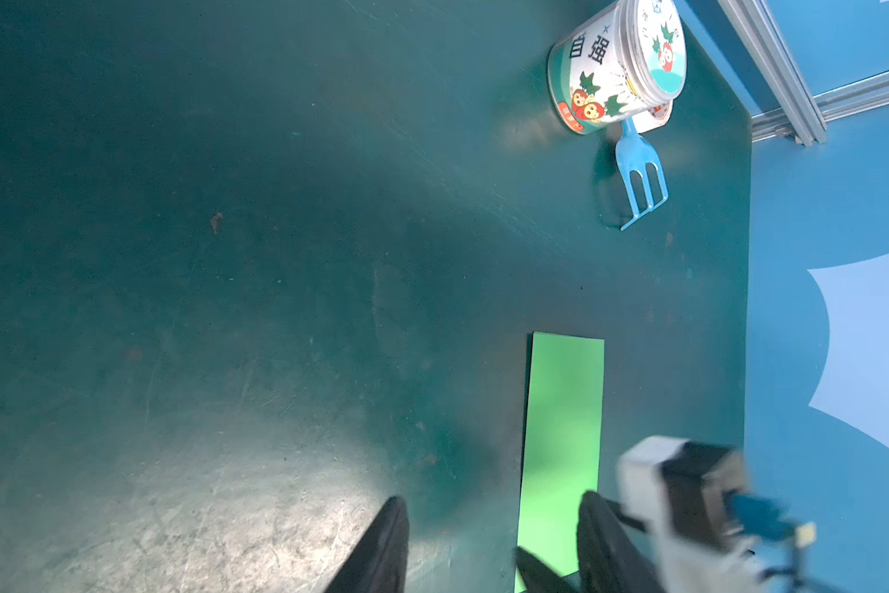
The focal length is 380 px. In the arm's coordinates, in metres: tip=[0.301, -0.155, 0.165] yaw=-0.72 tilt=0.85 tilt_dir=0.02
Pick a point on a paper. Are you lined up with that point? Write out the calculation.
Paper: pixel (562, 417)
Going straight down, the gripper lands at: (306, 390)
Gap right in the image ≈ 0.216 m
Gap up in the image ≈ -0.052 m
Image right, in the arm's axes = (cos(yaw), sin(yaw)) = (cos(-0.72), sin(-0.72)) = (0.752, -0.659)
Image up, in the arm's axes = (-sin(yaw), cos(yaw)) = (0.659, 0.752)
Move = gap right · image right + gap up · image up = 0.216 · (0.752, -0.659) + (-0.052) · (0.659, 0.752) = (0.128, -0.181) m
New position = tip + move = (0.301, -0.155) + (0.128, -0.181) = (0.429, -0.336) m
Length of the move = √(0.128² + (-0.181)²) = 0.222 m
Lined up (within 0.02 m)? 0.222 ≥ 0.02, so no
